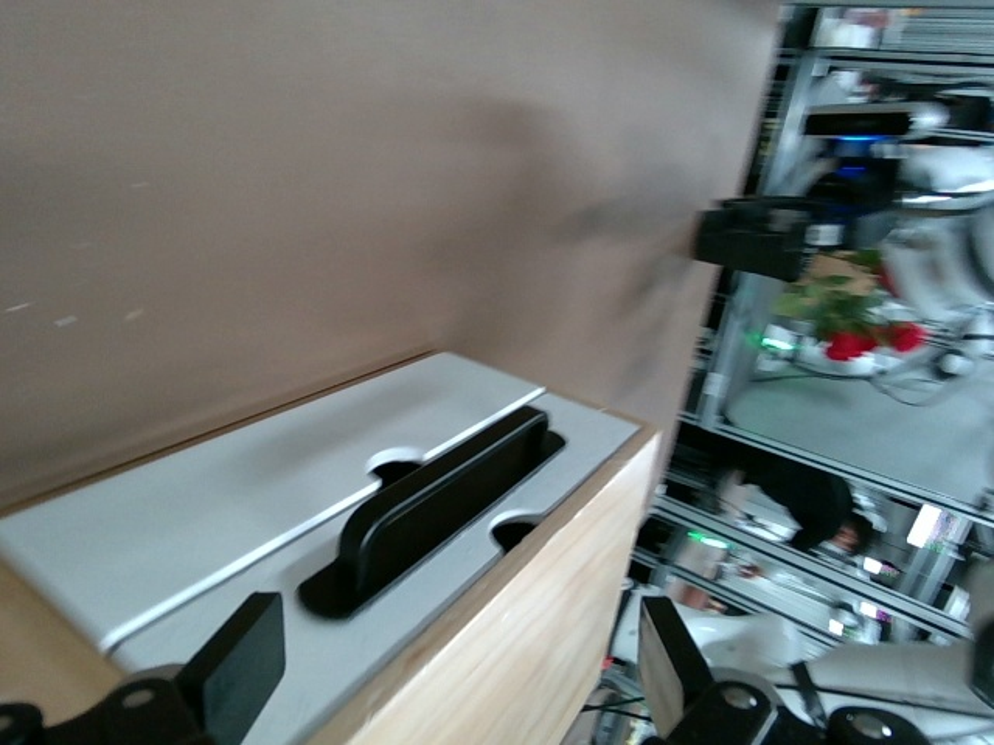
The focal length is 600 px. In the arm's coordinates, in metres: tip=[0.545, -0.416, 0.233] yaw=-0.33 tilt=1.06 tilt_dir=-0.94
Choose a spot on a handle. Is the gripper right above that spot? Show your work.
Handle: pixel (437, 503)
Spot straight below the gripper: (51, 352)
Offset right in the picture: about 0.075 m
Offset up in the picture: about -0.071 m
Picture right, in the arm's axes = (cos(yaw), sin(yaw)) = (cos(-0.33), sin(-0.33)) = (0.946, -0.324)
Picture up, in the arm's axes = (-sin(yaw), cos(yaw)) = (0.324, 0.946)
Move = offset right * picture right + offset up * picture up = 0.075 * (0.946, -0.324) + (-0.071) * (0.324, 0.946) = (0.048, -0.091) m
New position = tip + move = (0.545, -0.416) + (0.048, -0.091) = (0.593, -0.507) m
Length of the move = sqrt(0.048^2 + (-0.091)^2) = 0.103 m
Lined up (within 0.02 m)? 0.103 >= 0.02, so no
